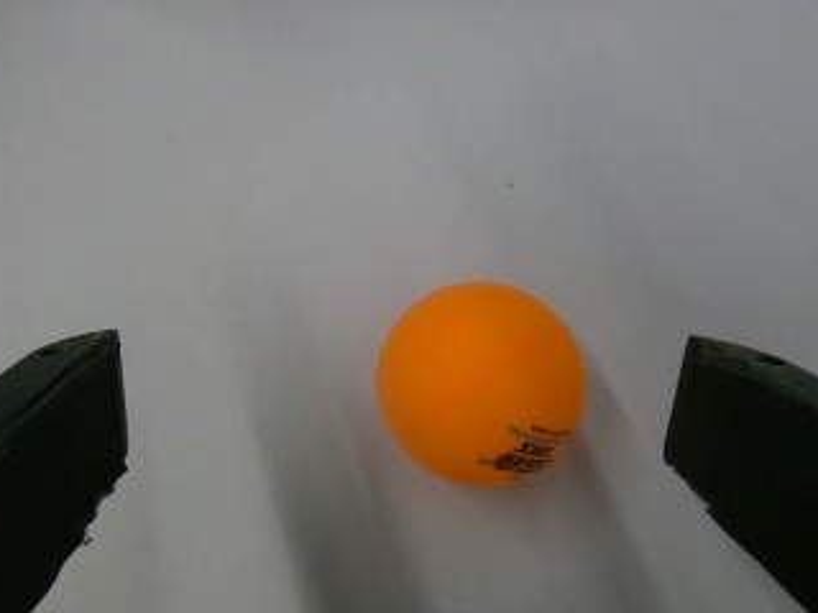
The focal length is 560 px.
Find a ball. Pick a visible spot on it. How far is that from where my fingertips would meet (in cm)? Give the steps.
Where the fingertips would meet: at (383, 338), depth ≈ 11.2 cm
Ball: at (481, 381), depth ≈ 9.6 cm
Ahead = object depth - fingertip depth = 9.6 - 11.2 = -1.6 cm
Right of the fingertips ≈ 1.6 cm
Down from the fingertips ≈ 0.6 cm
Distance = sqrt(ahead^2 + right^2 + down^2) = sqrt((-1.6)^2 + 1.6^2 + 0.6^2) = 2.3 cm
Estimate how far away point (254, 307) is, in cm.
15.0
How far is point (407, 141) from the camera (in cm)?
16.2
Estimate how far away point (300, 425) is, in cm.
13.6
